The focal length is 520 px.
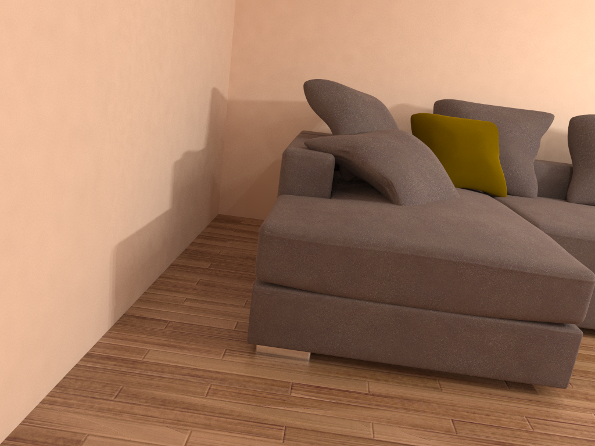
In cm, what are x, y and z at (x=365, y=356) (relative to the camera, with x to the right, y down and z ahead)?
(27, 53, 202)

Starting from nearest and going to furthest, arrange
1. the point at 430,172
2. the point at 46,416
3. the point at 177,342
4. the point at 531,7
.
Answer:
the point at 46,416 → the point at 177,342 → the point at 430,172 → the point at 531,7

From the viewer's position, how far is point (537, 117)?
339 cm

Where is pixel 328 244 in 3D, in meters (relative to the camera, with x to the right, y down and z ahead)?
(0.12, 0.08, 1.91)

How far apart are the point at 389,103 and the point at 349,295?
7.28ft

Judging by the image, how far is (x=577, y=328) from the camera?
6.41ft

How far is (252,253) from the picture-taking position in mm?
3275

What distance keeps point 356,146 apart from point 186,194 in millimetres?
1120

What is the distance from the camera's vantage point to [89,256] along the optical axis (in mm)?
1859

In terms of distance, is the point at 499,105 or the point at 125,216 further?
the point at 499,105

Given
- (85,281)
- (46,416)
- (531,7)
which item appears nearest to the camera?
(46,416)

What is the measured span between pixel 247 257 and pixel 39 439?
1.81m

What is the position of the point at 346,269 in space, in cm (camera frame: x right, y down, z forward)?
(18, 17, 193)

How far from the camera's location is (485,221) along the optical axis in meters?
2.25

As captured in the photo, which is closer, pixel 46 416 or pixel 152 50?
pixel 46 416

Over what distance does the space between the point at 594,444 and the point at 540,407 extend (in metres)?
0.22

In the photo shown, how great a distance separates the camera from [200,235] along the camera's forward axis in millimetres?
3509

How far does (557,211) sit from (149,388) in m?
2.26

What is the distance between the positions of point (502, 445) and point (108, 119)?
5.79 feet

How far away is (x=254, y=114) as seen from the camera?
3890 millimetres

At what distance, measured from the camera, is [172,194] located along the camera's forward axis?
110 inches

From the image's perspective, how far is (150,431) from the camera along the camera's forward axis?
1568 millimetres

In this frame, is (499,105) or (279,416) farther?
(499,105)
